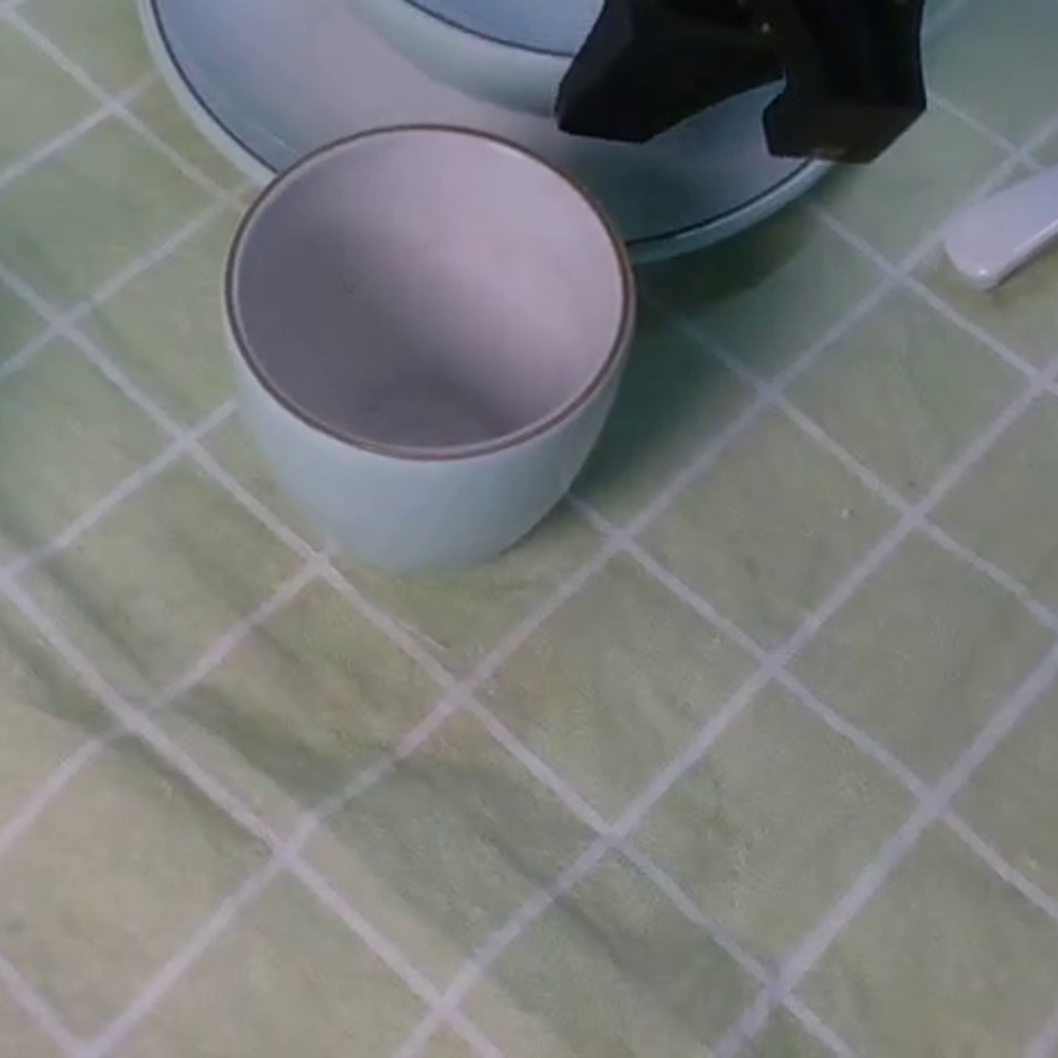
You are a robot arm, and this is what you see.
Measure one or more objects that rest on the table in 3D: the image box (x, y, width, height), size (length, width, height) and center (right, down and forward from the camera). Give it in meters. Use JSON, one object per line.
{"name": "light blue cup", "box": [225, 125, 411, 449], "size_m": [0.071, 0.069, 0.074], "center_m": [-0.020, -0.026, 0.386]}

